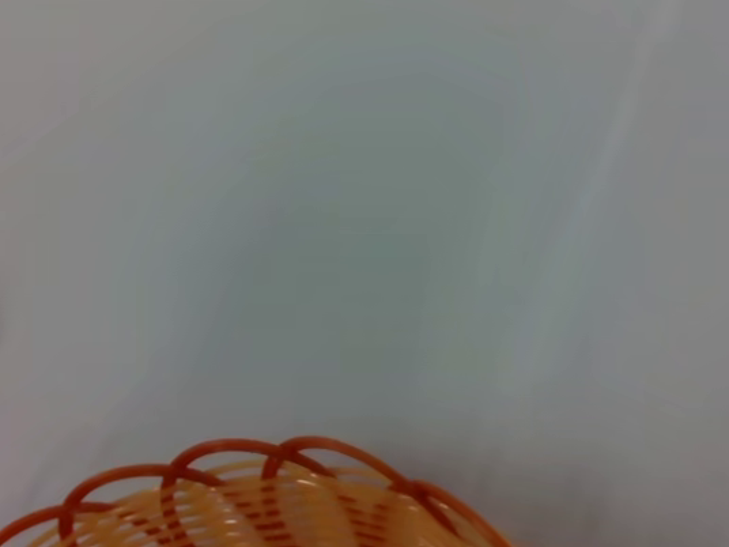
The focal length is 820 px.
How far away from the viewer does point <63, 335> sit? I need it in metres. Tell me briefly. Along the camera's viewing axis, point <63, 335> is 0.320 metres out.
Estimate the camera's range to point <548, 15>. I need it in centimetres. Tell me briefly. From where the picture was taken, point <548, 15> is about 32.4 centimetres away.
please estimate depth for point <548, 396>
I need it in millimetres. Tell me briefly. Measured from the camera, point <548, 396> is 250 millimetres away.
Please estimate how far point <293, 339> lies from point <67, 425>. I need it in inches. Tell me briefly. A string stretched from point <293, 339> to point <67, 425> would measure 3.5 inches.
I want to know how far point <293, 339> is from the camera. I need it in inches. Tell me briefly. The camera is separated from point <293, 339> by 11.3 inches.
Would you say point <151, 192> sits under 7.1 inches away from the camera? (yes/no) no
